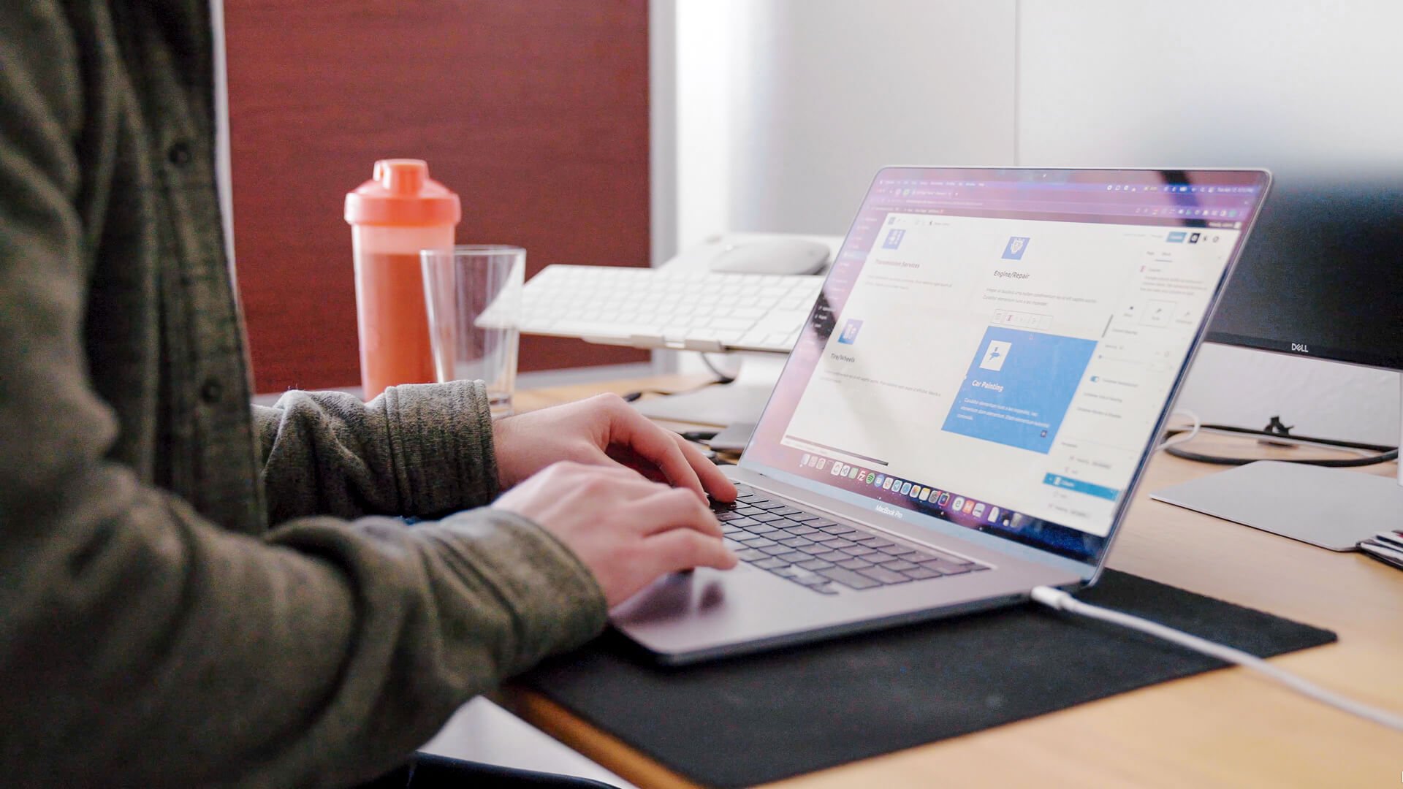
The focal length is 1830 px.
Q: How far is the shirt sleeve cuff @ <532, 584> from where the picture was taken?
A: 86.6 centimeters
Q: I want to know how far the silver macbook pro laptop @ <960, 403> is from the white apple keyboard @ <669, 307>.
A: 51.3 centimeters
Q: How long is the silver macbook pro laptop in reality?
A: 44.9 centimeters
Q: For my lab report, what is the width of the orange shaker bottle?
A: 8.2 centimeters
